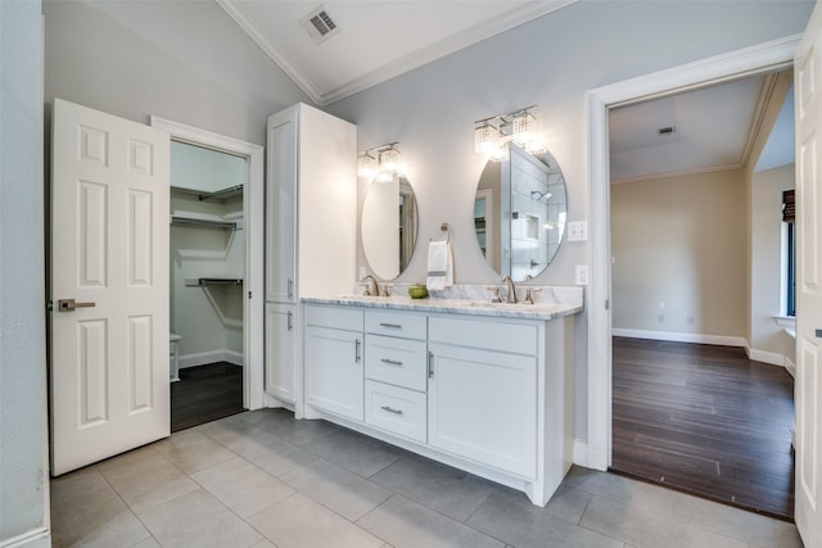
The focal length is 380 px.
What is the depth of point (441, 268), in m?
2.723
